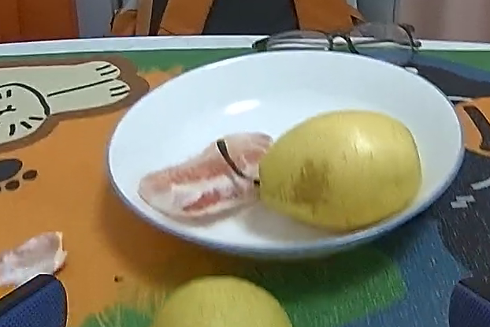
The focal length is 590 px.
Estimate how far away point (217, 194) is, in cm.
30.7
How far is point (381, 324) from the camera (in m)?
0.260
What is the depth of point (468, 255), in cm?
28.9
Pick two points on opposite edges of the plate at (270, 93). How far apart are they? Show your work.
Actual size ≈ 19.5 cm
Edges: (109, 164), (463, 145)
Apparent size = √((463 - 109)² + (164 - 145)²) = 355 px
